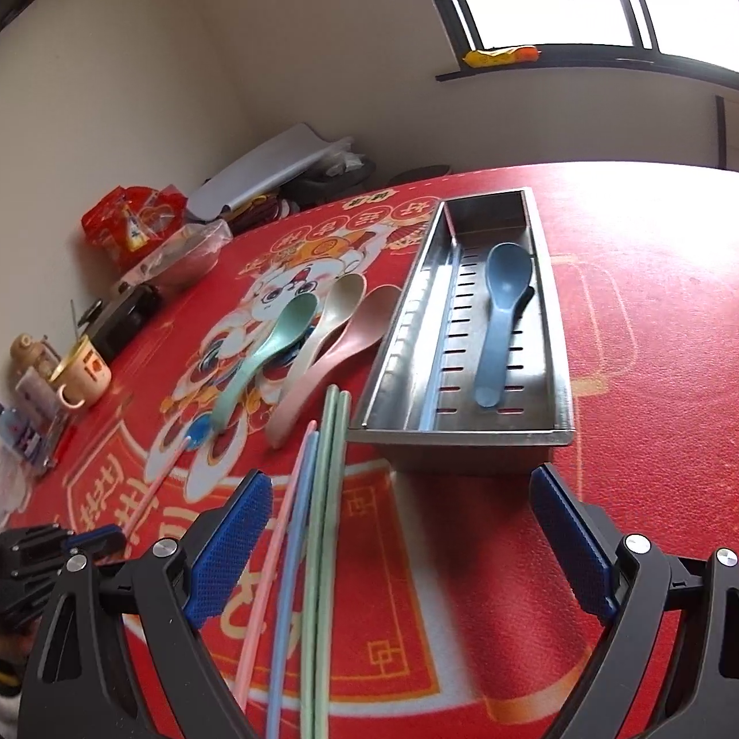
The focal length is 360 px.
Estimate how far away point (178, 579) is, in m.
0.061
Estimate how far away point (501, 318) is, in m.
0.207
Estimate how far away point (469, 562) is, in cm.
13.9
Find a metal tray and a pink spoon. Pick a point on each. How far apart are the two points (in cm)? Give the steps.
Metal tray: pixel (440, 316), depth: about 25.6 cm
Pink spoon: pixel (370, 319), depth: about 26.1 cm
Difference across the image: about 5.1 cm
Depth difference = 26.1 - 25.6 = 0.5 cm
Straight-line distance = sqrt(difference across the image^2 + depth difference^2) = sqrt(5.1^2 + 0.5^2) = 5.1 cm
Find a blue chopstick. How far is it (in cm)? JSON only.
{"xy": [304, 492], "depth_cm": 18.4}
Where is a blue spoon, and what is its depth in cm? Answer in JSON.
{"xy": [507, 259], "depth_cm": 25.4}
